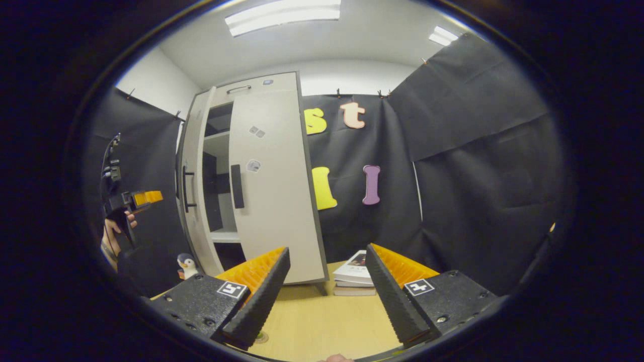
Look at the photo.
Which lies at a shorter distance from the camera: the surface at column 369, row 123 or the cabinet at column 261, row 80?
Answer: the cabinet at column 261, row 80
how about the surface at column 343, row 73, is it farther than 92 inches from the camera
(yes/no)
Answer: no
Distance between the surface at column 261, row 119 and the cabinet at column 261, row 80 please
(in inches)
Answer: about 10 inches
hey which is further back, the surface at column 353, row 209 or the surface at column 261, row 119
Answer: the surface at column 353, row 209
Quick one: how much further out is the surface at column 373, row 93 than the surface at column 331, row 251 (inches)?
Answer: about 6 inches
